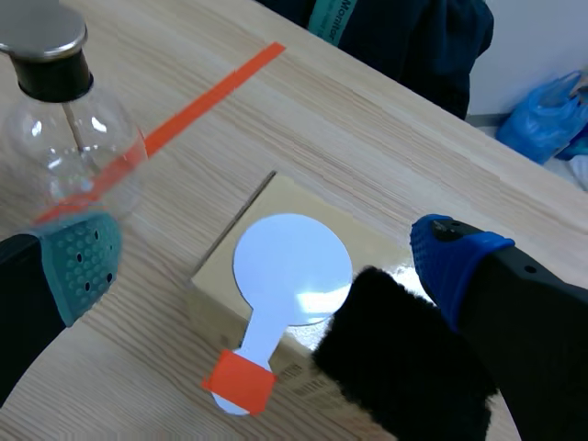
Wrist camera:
Where along the depth axis is the spot at pixel [112, 121], counting from the camera (cm)? Answer in JSON. -> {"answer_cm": 25.2}
Along the viewing direction, how far away is the white disc (cm)? Answer in JSON. -> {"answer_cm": 20.9}
How far off is the spot at pixel [158, 252] from whoever took this picture (cm)? Answer in JSON. -> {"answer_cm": 30.3}
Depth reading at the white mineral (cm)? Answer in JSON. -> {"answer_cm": null}
